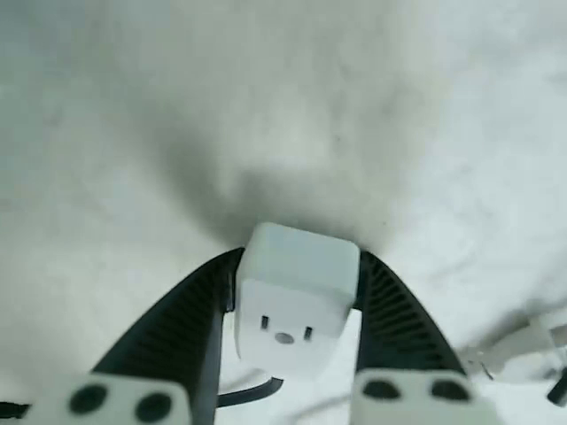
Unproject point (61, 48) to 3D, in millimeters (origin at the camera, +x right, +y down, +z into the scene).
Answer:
(-51, -38, 95)

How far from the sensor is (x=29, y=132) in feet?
0.369

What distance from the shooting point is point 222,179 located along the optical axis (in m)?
0.113

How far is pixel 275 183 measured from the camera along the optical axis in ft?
0.367

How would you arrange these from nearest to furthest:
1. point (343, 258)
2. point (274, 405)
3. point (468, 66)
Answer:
point (468, 66) < point (343, 258) < point (274, 405)

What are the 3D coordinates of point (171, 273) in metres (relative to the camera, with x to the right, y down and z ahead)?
(-0.038, 0.023, 0.142)

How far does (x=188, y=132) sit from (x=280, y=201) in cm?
3.2

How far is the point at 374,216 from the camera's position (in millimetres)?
114

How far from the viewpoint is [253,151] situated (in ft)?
0.348

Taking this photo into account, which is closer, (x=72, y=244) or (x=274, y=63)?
(x=274, y=63)

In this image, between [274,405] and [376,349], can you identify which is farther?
[274,405]

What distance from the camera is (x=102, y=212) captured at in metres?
0.128

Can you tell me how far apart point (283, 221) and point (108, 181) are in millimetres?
53

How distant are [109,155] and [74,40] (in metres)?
0.031

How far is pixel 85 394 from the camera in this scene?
0.074 meters

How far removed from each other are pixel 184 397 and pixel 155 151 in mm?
64

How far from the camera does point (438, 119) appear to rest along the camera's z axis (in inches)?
3.66

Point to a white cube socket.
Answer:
(297, 297)
